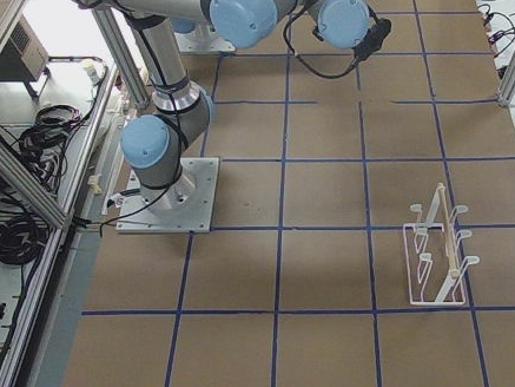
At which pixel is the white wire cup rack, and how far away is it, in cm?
(435, 268), 111.6 cm
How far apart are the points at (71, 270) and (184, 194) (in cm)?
120.2
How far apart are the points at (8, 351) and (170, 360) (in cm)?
111.1
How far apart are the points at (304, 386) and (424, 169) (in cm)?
70.9
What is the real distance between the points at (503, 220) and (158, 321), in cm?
93.8
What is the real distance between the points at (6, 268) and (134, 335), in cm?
123.4
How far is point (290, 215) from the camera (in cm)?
120.1
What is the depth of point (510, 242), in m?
1.153
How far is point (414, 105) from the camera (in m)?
1.407
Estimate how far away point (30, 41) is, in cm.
221.4
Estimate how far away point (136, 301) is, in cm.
107.7
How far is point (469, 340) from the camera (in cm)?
102.3
